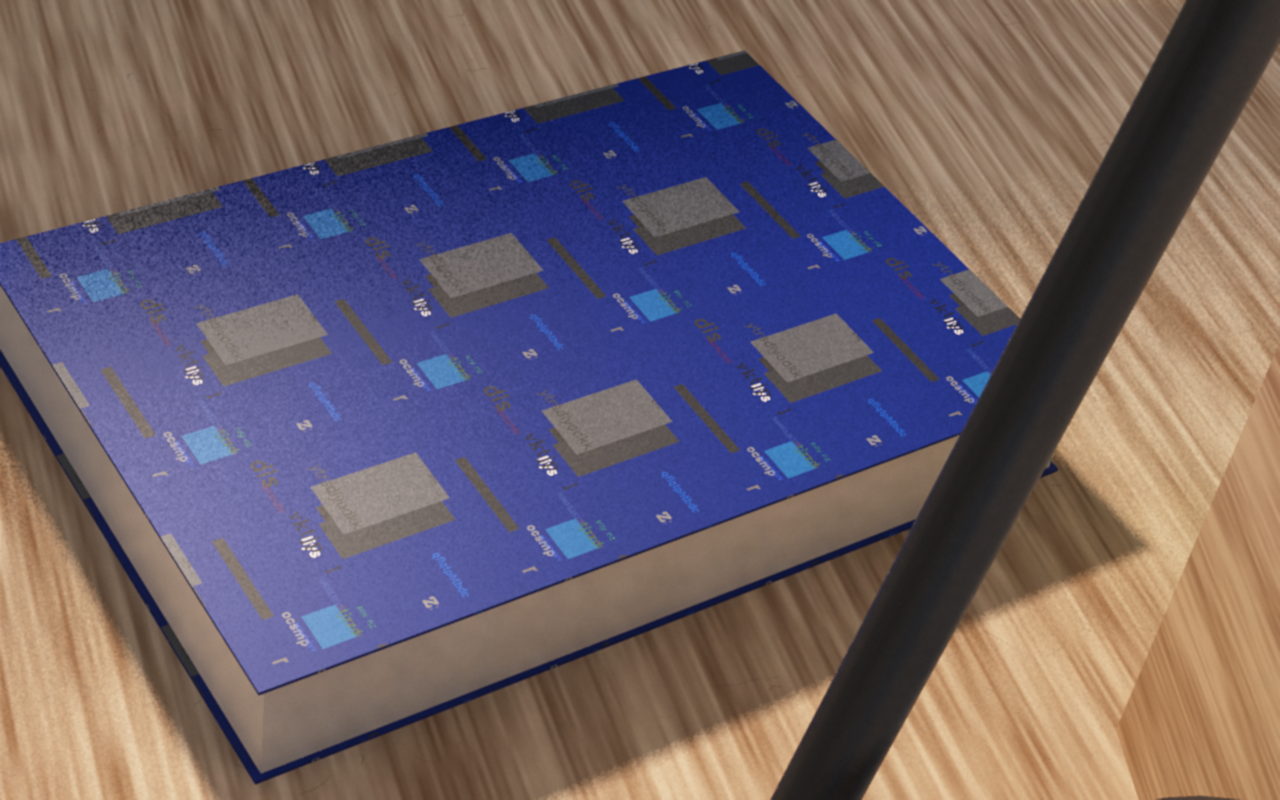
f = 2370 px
How far is the point at (994, 161) to the book near (494, 393), in mm? Number only.
Answer:
213
Which lies at a shorter distance from the camera: the book near (494, 393) or the point at (1254, 568)?
Answer:
point at (1254, 568)
I need to know which of the point at (1012, 379) and the point at (107, 551) is farther from the camera.
Answer:
point at (107, 551)
For this image, is the point at (21, 300) less than 1000 millimetres away from the camera?
Answer:
yes
Where along the depth axis is the point at (994, 161), counting from the camera, in mm? Number only.
Answer:
700
How far does the point at (1117, 746) lie from the point of view of this shot, in mm? Number only.
Answer:
540
How far away does the point at (304, 427) sit from the point where this was shot, in mm? Number only.
Answer:
537
Compute the norm of the vector from the point at (1117, 746) to the point at (304, 427). (in mm) Number only.
Answer:
198
